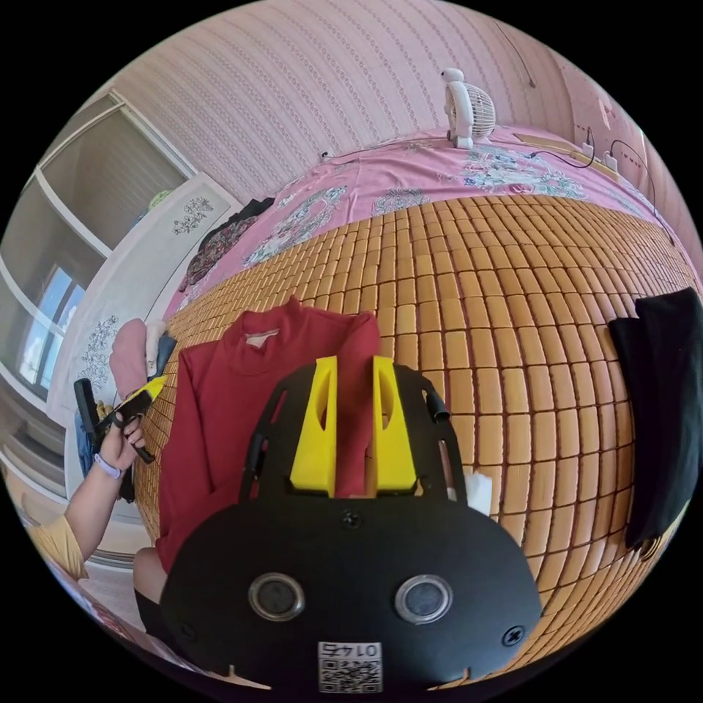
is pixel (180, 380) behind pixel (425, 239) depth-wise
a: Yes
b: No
a

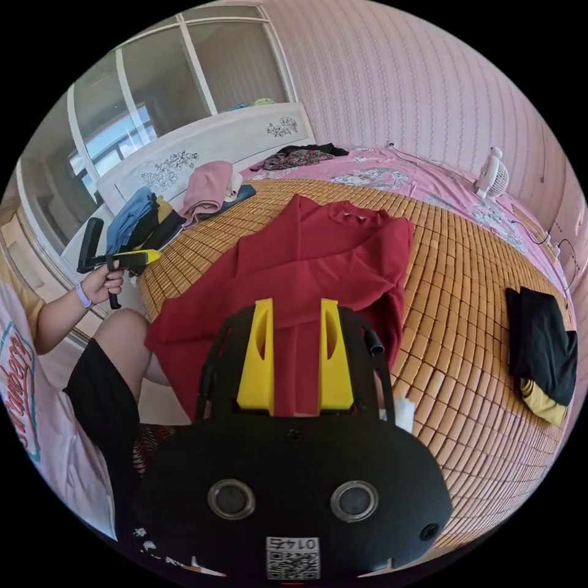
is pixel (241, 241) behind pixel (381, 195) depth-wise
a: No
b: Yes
a

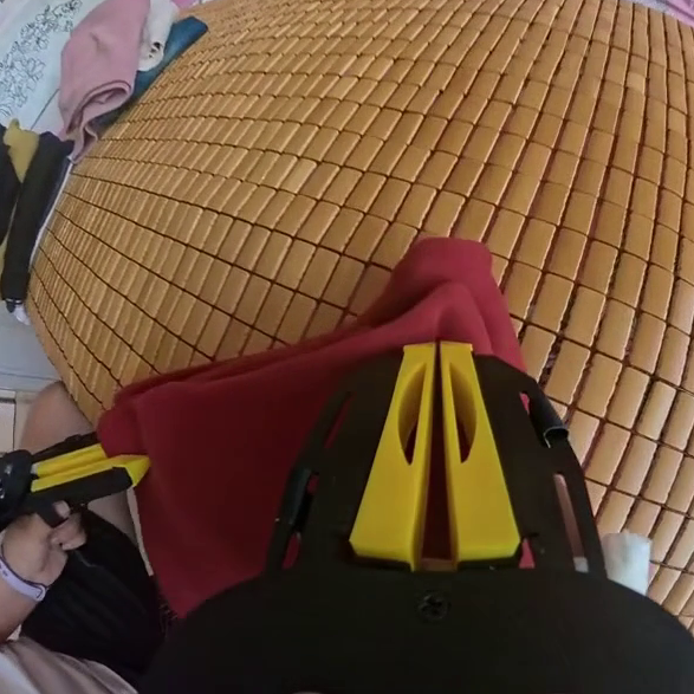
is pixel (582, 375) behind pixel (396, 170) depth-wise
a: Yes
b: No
b

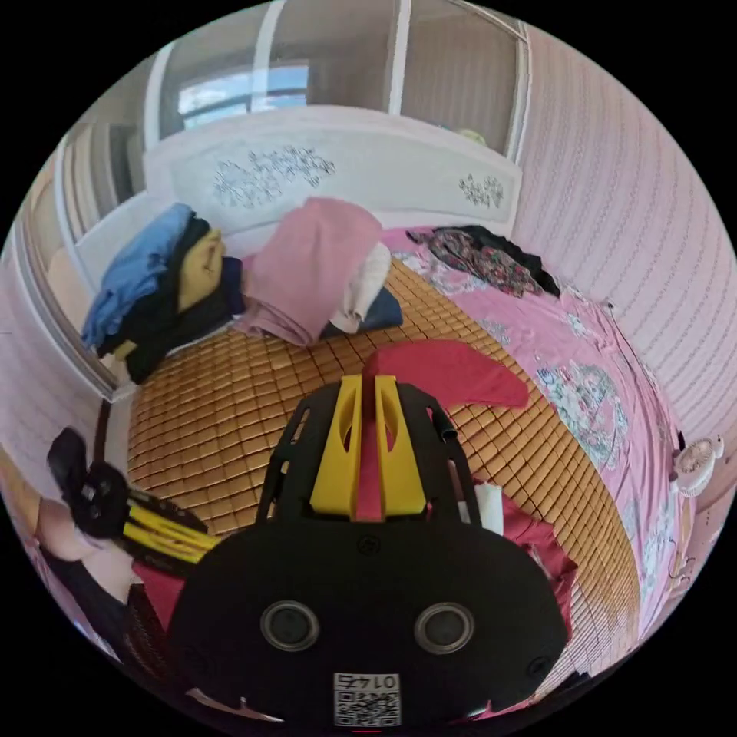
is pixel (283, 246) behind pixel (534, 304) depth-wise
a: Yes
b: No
b

